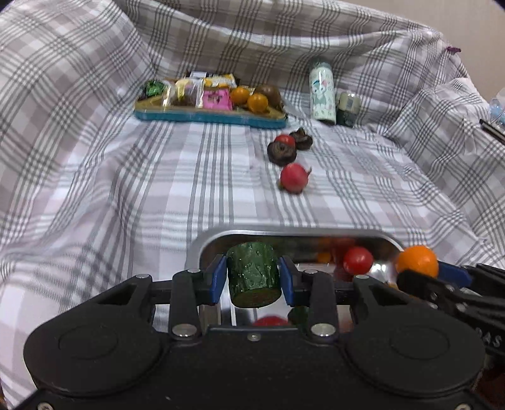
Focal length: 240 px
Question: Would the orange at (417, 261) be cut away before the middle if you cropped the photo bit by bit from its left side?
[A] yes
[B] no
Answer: [B] no

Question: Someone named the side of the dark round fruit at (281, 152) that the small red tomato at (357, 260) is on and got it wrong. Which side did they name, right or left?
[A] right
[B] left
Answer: [B] left

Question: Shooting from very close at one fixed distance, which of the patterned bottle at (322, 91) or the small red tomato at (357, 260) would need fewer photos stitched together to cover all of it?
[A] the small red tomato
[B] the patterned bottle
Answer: [A] the small red tomato

